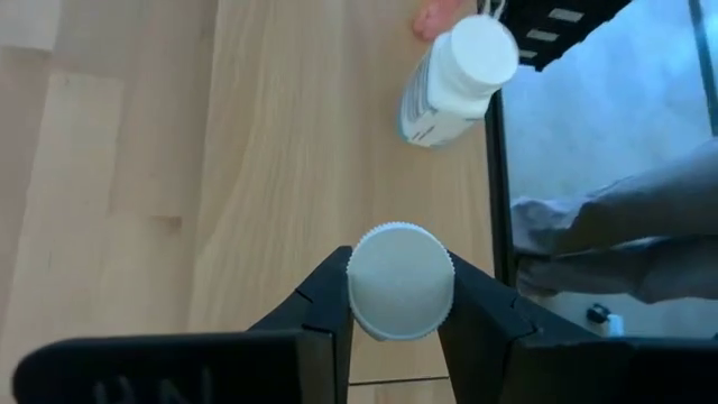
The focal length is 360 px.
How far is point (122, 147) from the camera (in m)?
0.258
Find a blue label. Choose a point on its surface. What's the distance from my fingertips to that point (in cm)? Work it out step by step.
Where the fingertips would meet: pixel (395, 268), depth: about 11.0 cm
Blue label: pixel (419, 94), depth: about 22.7 cm
Ahead = object depth - fingertip depth = 22.7 - 11.0 = 11.7 cm
Right of the fingertips: about 2.6 cm
Down from the fingertips: about -8.8 cm
Total distance = sqrt(ahead^2 + right^2 + down^2) = sqrt(11.7^2 + 2.6^2 + (-8.8)^2) = 14.9 cm
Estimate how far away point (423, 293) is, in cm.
9.5
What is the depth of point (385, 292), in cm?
9.5
